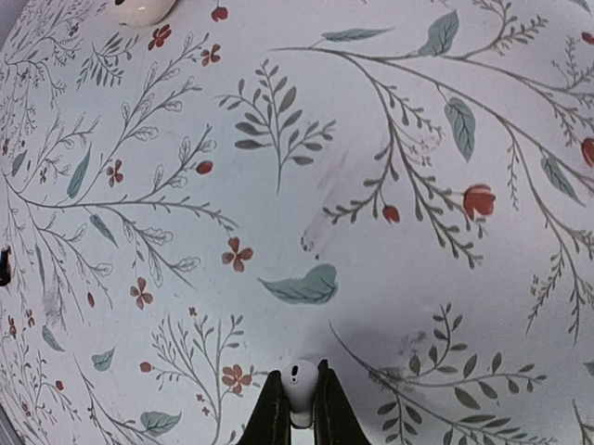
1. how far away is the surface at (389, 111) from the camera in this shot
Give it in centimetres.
10.4 centimeters.
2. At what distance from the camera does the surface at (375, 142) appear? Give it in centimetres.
10.5 centimeters.
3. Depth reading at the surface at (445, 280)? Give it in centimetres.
9.4 centimeters.
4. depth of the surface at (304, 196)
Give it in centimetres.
11.1 centimeters.
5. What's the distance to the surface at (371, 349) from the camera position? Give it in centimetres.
9.9 centimeters.
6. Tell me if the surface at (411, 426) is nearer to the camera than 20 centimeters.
Yes.
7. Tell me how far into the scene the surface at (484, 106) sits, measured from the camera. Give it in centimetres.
9.4 centimeters.
